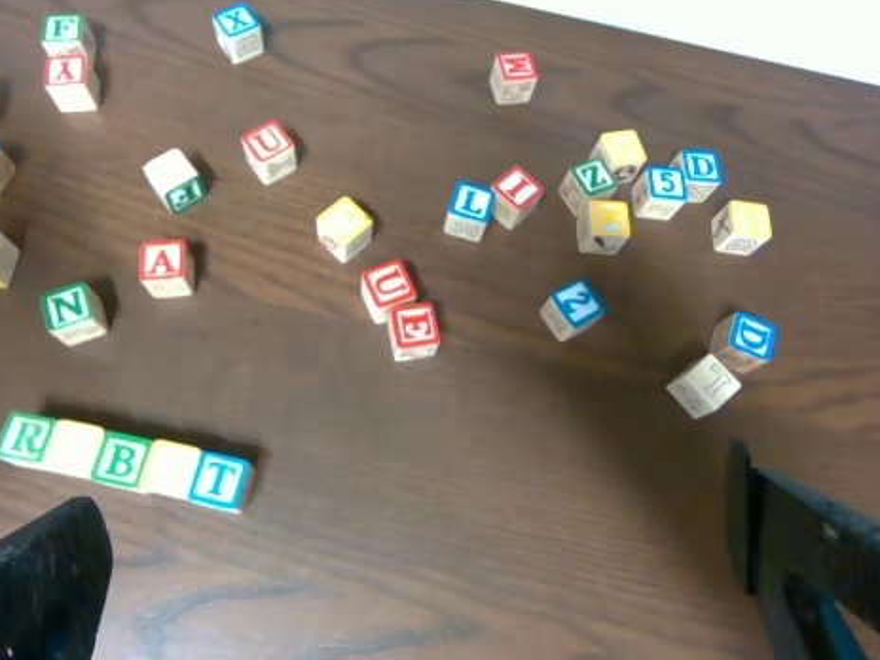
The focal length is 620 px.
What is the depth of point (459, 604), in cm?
38.5
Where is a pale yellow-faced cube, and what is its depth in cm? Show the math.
Position in the image: (740, 222)
Edge pixels: (741, 201), (741, 255)
Size in pixels = 255 - 201 = 54 px
Real size ~ 4.2 cm
Distance = focal length * real size / size in pixels = 620 * 4.2 / 54 = 48.2 cm
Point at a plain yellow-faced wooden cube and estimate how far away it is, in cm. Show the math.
Position in the image: (171, 467)
Edge pixels: (146, 462), (195, 477)
Size in pixels = sqrt((195 - 146)**2 + (477 - 462)**2) = 51 px
Real size ~ 3.1 cm
Distance = focal length * real size / size in pixels = 620 * 3.1 / 51 = 37.7 cm
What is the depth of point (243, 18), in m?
0.51
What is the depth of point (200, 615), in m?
0.37
